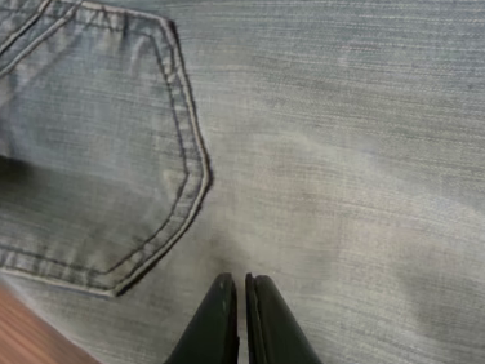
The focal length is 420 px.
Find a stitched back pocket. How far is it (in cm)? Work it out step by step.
Position in the image: (74, 154)
Opposite edges: (50, 282), (110, 6)
Apparent span = √((110 − 50)² + (282 − 6)²) = 282 px
Actual span ≈ 10.9 cm
Distance = focal length × actual span ÷ apparent span = 420 × 10.9 ÷ 282 = 16.2 cm
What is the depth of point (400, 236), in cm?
12.8
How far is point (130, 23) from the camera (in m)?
0.158
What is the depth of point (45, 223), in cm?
16.6
